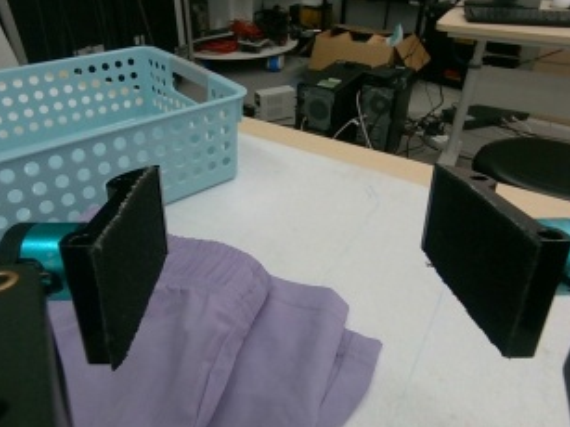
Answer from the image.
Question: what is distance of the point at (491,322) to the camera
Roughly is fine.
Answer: I'd estimate 9 centimeters.

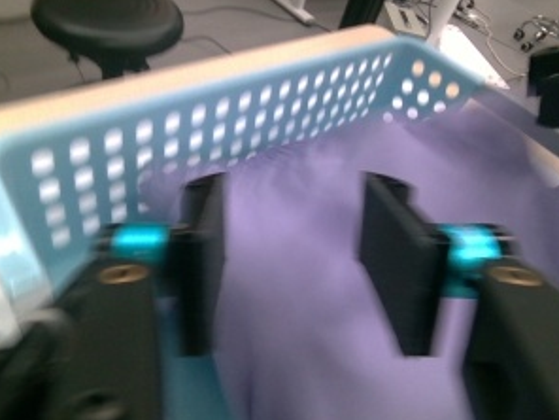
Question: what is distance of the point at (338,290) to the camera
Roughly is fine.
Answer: I'd estimate 21 centimeters.

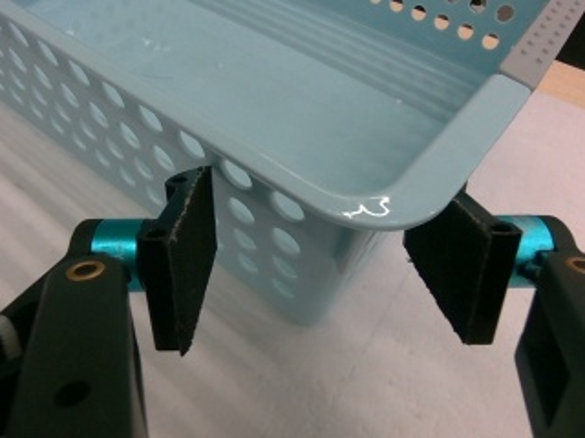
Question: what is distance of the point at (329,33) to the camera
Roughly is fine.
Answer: I'd estimate 26 centimeters.

